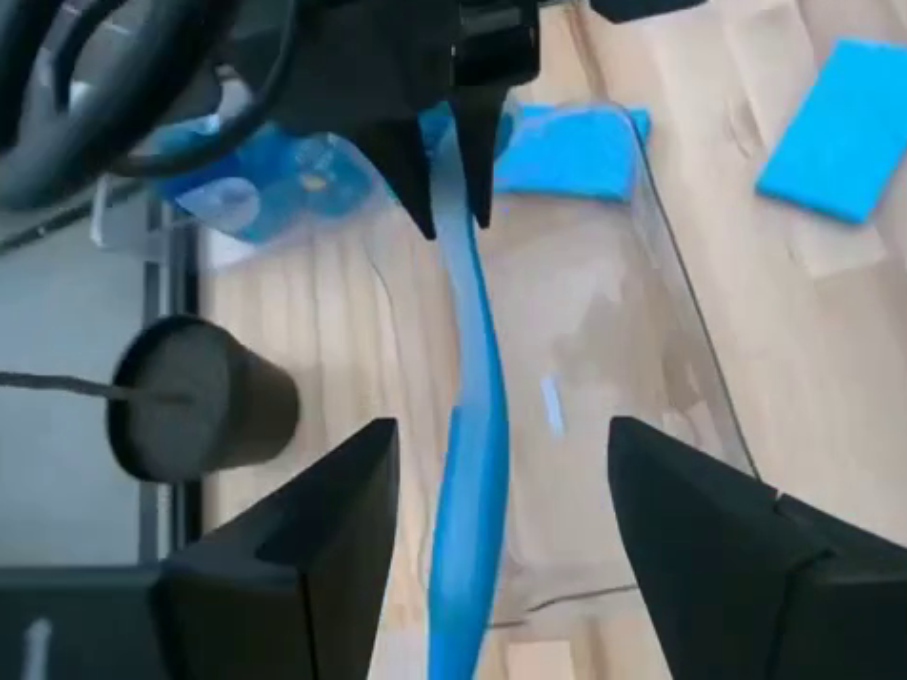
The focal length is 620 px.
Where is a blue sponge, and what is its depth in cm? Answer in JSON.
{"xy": [848, 138], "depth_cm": 35.7}
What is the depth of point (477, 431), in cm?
19.3
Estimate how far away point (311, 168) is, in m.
0.461
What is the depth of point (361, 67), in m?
0.148
